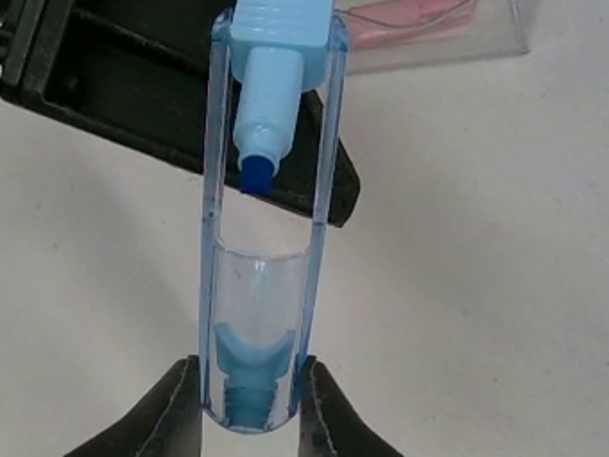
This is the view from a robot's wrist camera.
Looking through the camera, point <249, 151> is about 130 millimetres away.
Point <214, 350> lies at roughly 136 millimetres from the camera.
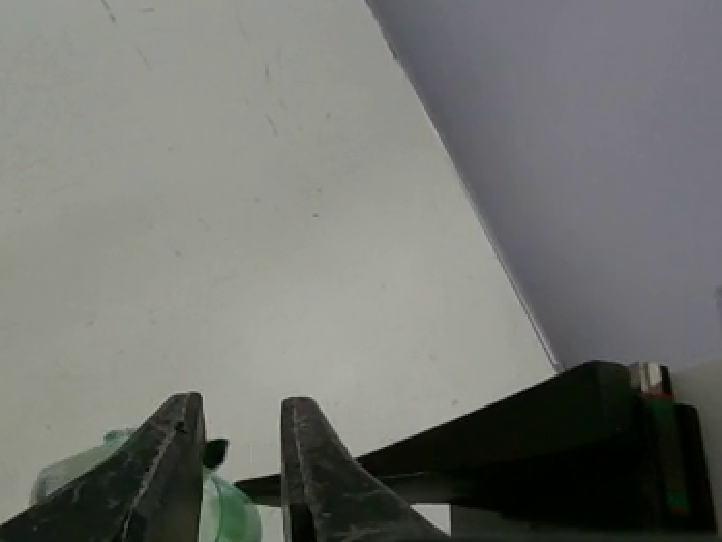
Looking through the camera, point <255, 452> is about 461 millimetres away.
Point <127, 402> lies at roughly 411 millimetres from the camera.
